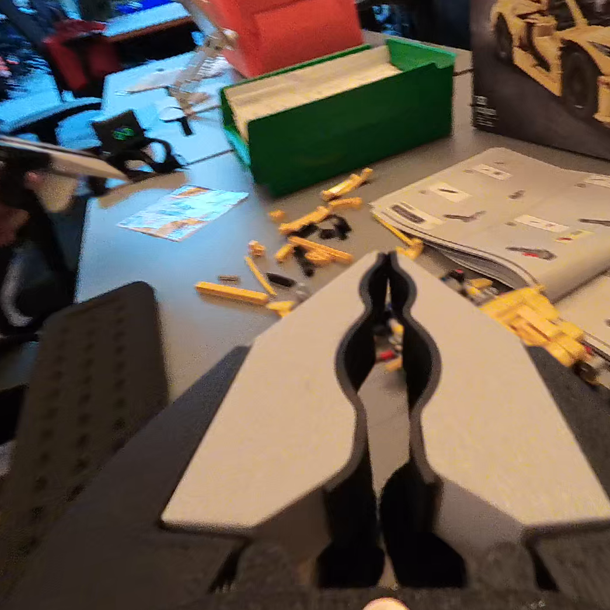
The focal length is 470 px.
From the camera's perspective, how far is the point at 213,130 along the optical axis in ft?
3.05

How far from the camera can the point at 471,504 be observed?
6.3cm

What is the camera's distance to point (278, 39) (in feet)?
3.39

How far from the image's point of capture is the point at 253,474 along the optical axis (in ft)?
0.24

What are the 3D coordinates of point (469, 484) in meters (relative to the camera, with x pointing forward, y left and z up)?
(0.065, -0.024, -0.026)

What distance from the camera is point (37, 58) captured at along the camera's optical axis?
4.66 m

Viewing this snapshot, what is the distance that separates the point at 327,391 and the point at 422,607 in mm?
41

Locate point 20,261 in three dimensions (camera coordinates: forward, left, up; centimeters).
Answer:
(126.6, 64.6, 10.4)

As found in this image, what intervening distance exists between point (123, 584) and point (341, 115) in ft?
1.89

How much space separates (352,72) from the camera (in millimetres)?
738

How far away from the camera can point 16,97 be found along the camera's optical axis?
3977mm

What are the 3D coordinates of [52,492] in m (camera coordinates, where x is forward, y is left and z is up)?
(0.314, 0.143, -0.111)

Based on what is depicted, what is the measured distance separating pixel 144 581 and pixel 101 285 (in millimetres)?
533

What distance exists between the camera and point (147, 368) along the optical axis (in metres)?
0.39

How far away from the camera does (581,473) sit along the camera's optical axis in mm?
63
